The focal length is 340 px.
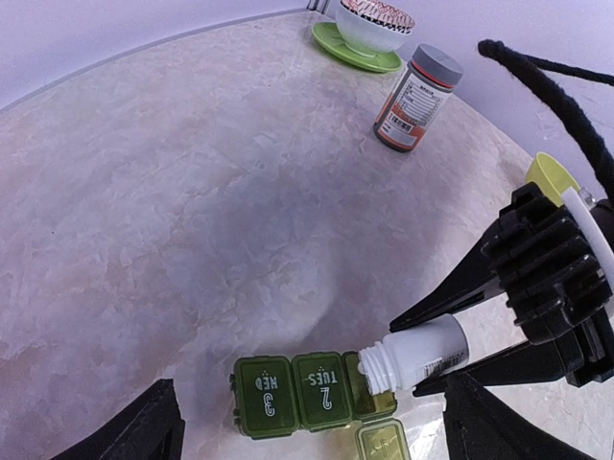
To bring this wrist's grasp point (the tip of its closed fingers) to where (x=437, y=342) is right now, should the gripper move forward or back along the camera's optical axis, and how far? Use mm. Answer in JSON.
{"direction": "forward", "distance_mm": 52}

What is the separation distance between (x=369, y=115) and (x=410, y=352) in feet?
0.974

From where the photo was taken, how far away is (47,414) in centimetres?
12.2

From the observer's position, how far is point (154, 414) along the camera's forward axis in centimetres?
7.7

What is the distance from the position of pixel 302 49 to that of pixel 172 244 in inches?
13.81

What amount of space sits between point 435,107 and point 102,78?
0.334 m

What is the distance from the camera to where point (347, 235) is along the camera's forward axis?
0.841 ft

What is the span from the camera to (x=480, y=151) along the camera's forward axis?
42.2 cm

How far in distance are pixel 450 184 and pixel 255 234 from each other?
230mm

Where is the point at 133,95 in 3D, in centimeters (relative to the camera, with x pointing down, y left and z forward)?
(-12.8, 16.4, 27.4)

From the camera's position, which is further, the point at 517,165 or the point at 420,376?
the point at 517,165

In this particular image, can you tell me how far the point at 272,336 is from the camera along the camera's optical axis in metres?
0.193

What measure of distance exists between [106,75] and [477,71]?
0.609 metres

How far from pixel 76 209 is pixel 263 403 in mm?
174

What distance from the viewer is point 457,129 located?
43.7cm

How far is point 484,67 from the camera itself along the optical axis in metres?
0.531

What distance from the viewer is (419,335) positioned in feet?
0.487

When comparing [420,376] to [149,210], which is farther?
[149,210]

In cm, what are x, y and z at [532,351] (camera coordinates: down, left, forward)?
(5.8, -10.7, 13.0)

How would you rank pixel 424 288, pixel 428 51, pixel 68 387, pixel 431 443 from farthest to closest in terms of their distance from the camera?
pixel 428 51, pixel 424 288, pixel 431 443, pixel 68 387

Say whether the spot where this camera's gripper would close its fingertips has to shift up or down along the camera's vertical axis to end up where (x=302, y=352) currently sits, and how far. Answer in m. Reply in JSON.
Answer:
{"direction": "down", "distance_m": 0.022}

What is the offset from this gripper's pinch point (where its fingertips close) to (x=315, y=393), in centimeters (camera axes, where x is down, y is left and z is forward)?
(3.0, -0.2, 6.1)

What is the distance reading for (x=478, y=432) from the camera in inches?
2.77

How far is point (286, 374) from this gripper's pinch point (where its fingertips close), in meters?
0.069

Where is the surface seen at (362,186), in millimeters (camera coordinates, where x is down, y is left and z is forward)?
(-39, -48, 295)

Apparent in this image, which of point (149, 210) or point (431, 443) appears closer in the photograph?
point (431, 443)

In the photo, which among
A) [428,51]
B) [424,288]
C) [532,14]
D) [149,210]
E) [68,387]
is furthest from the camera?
[532,14]
